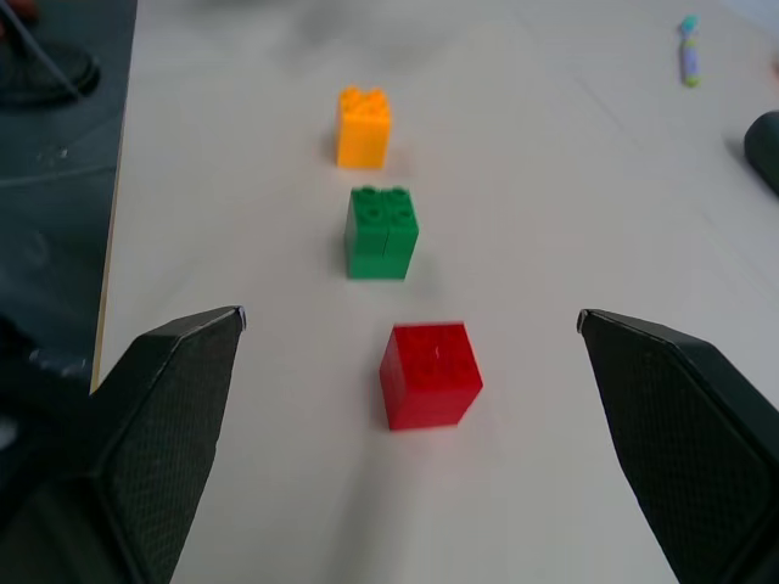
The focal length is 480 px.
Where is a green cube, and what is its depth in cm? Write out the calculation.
Location: (382, 230)
Edges: (380, 277), (382, 190)
Size in the image = sqrt((382 - 380)^2 + (277 - 190)^2) = 87 px
Actual size: about 4.5 cm
Distance from the camera = focal length * actual size / size in the image = 480 * 4.5 / 87 = 24.8 cm
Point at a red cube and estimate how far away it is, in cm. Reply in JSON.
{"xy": [429, 374], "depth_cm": 18.4}
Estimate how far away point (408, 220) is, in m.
0.231
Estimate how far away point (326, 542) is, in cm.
17.0
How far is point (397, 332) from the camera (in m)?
0.193
